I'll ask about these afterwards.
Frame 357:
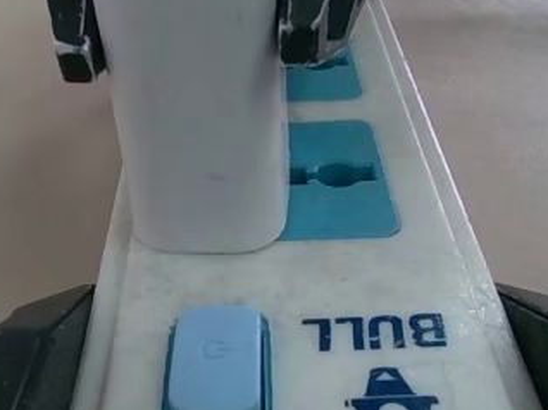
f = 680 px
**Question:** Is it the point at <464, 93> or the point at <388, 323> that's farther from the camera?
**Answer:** The point at <464, 93>

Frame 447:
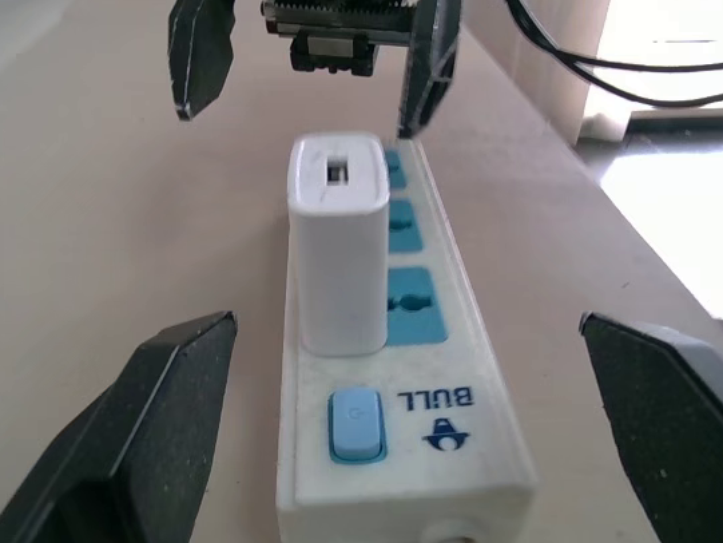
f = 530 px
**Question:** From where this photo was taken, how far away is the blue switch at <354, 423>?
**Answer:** 11.7 cm

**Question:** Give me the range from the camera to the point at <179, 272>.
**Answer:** 21.1 cm

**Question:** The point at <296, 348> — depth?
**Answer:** 14.3 cm

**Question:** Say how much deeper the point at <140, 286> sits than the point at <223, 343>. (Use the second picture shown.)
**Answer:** 10.8 cm

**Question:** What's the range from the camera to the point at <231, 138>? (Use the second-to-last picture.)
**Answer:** 8.7 cm

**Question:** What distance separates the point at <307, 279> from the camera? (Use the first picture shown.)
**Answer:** 9.6 cm

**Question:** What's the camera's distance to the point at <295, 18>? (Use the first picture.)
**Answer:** 7.7 cm

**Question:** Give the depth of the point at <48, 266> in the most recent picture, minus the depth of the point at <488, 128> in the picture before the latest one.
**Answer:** 3.0 cm

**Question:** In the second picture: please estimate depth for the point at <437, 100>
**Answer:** 16.4 cm

